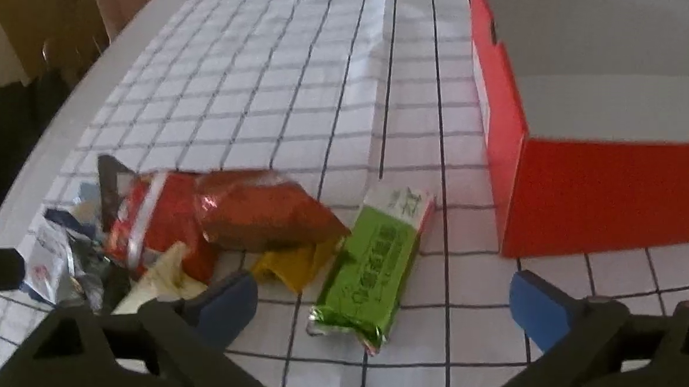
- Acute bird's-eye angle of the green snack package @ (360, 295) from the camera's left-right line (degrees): 68 deg
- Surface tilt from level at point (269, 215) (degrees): 41 deg
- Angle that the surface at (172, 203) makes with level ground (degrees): 16 deg
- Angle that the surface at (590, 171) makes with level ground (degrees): 87 deg
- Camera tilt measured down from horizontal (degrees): 49 deg
